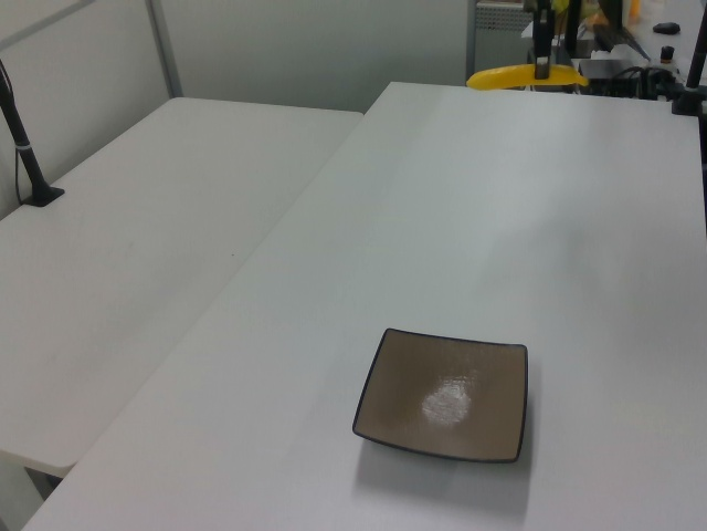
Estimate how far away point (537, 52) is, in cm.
109.7
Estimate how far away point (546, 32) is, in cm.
106.7
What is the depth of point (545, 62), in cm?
111.9
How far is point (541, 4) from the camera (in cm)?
107.4
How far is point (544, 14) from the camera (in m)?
1.08
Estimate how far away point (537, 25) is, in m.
1.06
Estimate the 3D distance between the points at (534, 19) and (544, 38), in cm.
4.8
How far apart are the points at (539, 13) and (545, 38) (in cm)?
4.0
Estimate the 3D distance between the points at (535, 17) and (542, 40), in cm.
5.2
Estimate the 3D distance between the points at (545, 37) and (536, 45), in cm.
1.9
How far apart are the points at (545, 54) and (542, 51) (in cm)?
0.7
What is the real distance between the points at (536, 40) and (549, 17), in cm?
4.1
